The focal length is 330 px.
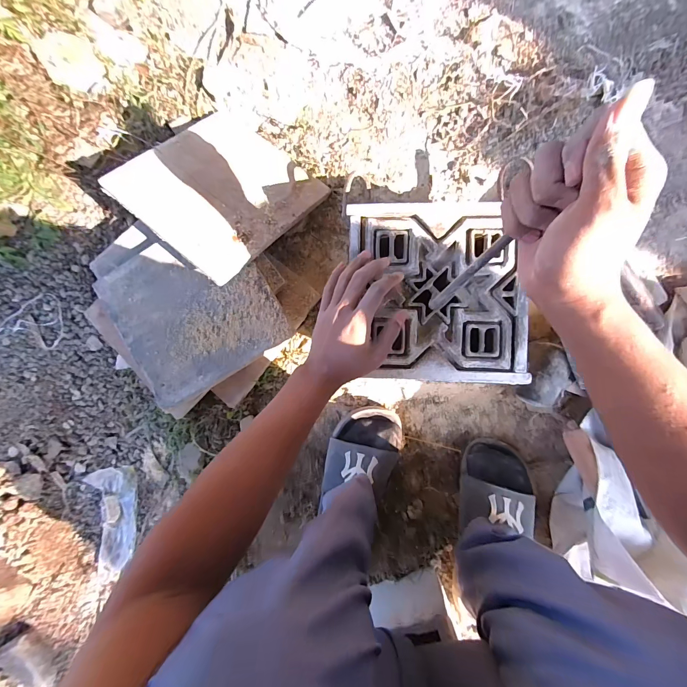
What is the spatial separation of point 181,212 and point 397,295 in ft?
1.140

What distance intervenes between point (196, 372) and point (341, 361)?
265mm

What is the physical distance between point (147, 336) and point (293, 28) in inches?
22.74

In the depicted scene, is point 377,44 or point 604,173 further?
point 377,44

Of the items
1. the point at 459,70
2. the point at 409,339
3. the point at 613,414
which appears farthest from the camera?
the point at 459,70

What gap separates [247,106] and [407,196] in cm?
32.5

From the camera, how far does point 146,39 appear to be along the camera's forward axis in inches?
22.87

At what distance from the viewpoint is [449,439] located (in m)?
0.554

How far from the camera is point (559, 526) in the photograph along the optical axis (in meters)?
0.521

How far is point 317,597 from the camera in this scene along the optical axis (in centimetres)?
21.0

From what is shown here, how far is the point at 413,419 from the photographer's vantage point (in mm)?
562

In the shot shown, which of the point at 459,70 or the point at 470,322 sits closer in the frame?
the point at 470,322

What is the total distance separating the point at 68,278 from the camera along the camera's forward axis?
601mm

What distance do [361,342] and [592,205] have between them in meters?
0.238

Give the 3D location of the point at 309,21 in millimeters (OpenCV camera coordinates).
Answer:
(-59, -550, 557)

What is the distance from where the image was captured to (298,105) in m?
0.572

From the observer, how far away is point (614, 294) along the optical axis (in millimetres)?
221

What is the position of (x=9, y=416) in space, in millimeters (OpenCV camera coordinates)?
(-643, 140, 628)

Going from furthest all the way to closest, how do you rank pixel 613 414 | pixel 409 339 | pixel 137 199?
pixel 137 199, pixel 409 339, pixel 613 414

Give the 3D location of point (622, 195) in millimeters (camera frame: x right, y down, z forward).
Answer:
(159, -85, 187)

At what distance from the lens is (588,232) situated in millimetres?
192

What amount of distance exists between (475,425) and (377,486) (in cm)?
19.3

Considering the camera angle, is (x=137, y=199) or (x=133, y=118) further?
(x=133, y=118)
